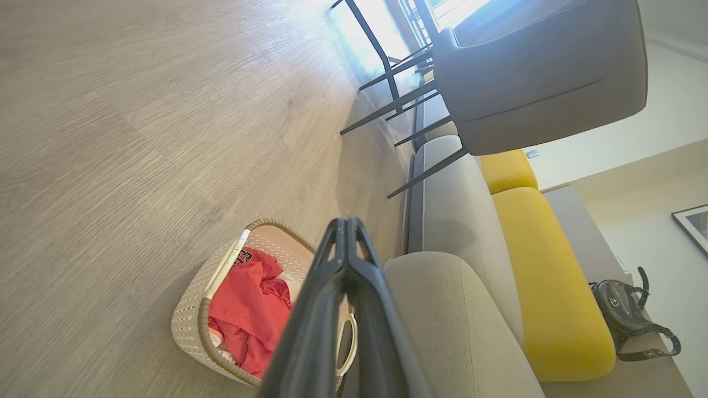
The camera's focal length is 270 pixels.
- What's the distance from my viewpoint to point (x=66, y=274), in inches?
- 13.2 in
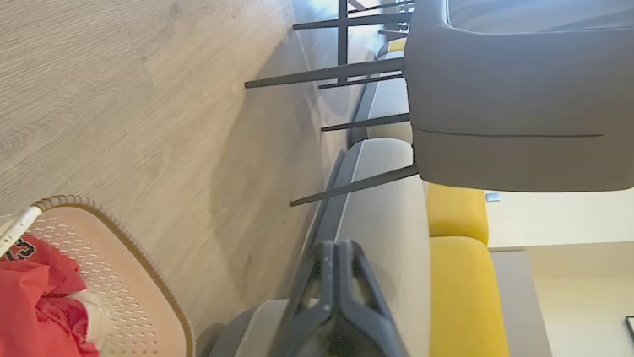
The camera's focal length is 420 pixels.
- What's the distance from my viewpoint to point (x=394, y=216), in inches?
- 54.4 in
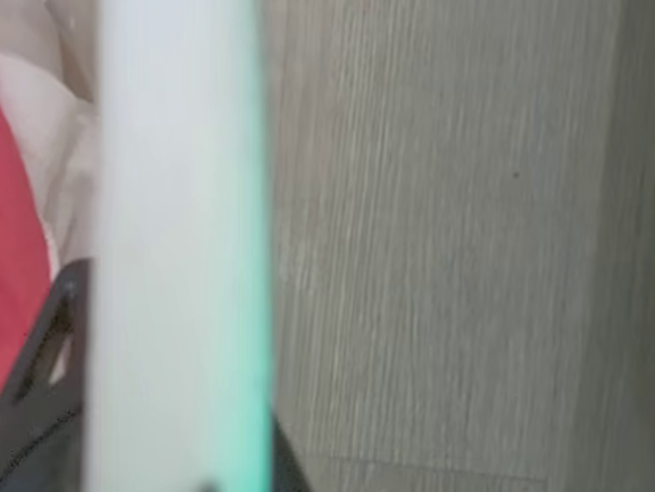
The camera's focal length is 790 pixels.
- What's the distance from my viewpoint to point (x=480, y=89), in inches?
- 13.3 in
